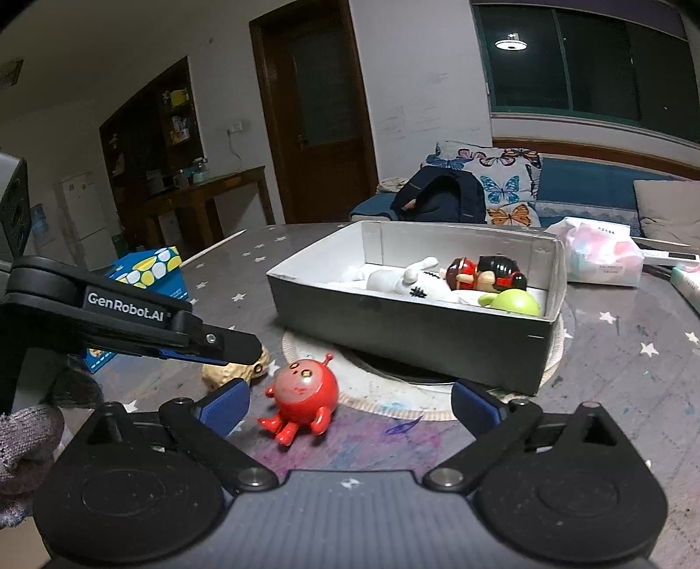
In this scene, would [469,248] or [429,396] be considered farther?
[469,248]

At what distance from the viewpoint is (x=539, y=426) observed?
0.073m

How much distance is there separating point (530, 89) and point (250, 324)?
9.020 ft

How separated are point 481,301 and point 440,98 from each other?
197.6 cm

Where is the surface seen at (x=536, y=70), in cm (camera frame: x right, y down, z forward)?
(147.3, -184.5, 176.0)

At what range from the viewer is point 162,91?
2.563 metres

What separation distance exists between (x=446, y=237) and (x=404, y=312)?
0.196 m

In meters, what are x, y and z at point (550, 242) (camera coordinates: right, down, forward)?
(0.236, -0.071, 0.326)

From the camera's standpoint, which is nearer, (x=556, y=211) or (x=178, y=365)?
(x=178, y=365)

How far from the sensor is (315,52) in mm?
2052

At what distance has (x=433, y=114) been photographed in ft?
5.852

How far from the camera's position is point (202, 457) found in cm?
6.0

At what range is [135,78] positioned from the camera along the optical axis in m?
2.496

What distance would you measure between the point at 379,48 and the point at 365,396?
226.0cm

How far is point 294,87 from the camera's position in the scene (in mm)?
2289

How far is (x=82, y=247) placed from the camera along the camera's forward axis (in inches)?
120.49

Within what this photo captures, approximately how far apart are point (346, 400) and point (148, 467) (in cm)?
22.4

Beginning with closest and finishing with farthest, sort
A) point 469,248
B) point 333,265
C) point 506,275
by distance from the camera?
point 506,275 < point 469,248 < point 333,265

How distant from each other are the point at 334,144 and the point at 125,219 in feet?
10.684

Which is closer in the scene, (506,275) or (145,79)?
(506,275)

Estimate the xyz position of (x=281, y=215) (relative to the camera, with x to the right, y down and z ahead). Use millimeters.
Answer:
(-598, -755, 2699)

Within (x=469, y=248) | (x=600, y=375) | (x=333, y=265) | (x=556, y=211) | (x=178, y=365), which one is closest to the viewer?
(x=600, y=375)

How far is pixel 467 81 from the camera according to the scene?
1.584 m
